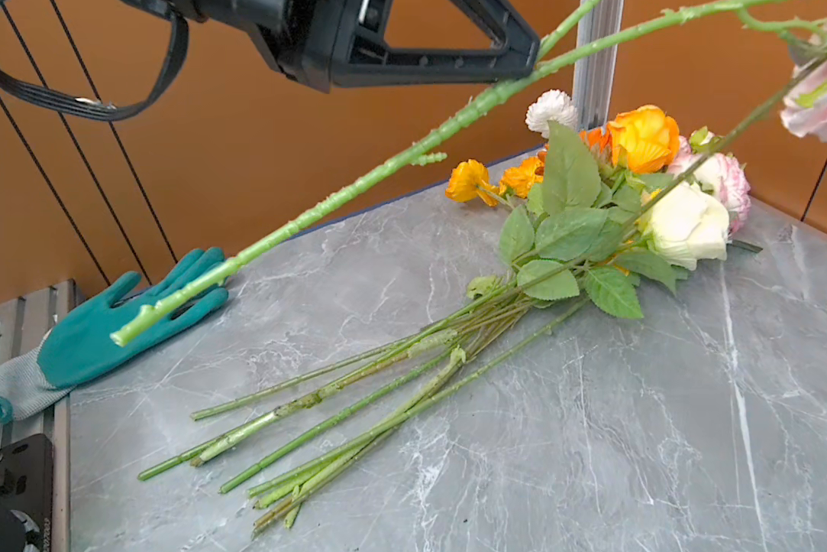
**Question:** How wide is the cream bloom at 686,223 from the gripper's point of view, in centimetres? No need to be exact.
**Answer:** I'd say 7 cm.

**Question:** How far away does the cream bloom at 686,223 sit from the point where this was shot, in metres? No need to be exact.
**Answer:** 0.43 m, roughly.

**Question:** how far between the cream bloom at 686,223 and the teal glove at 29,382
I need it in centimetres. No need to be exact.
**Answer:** It comes to 58 cm.

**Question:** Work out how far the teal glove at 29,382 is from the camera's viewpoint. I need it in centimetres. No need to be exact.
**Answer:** That's 45 cm.

